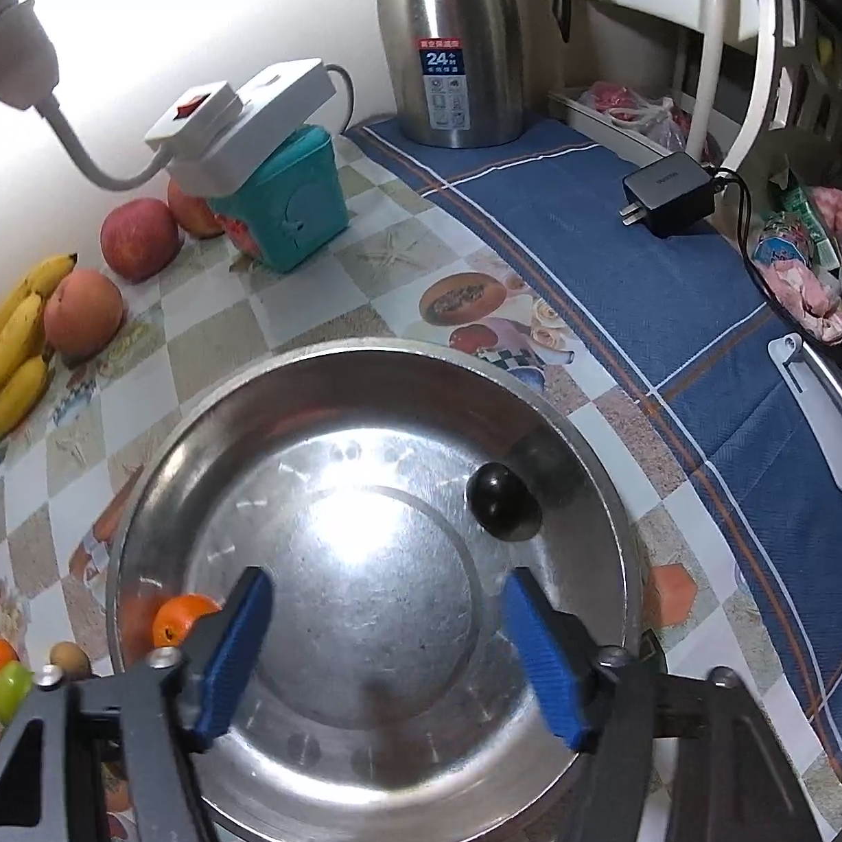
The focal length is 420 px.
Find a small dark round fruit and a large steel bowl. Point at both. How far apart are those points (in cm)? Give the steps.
Small dark round fruit: pixel (506, 509), depth ≈ 16.7 cm
Large steel bowl: pixel (388, 735), depth ≈ 15.6 cm
Offset in the image plane ≈ 11.1 cm
Depth offset = 16.7 − 15.6 = 1.1 cm
Distance = √(offset in the image plane² + depth offset²) = √(11.1² + 1.1²) = 11.2 cm
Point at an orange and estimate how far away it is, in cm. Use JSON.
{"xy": [178, 615], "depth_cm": 16.0}
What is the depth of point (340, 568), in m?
0.19
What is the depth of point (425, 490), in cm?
19.3
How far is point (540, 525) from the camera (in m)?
0.17
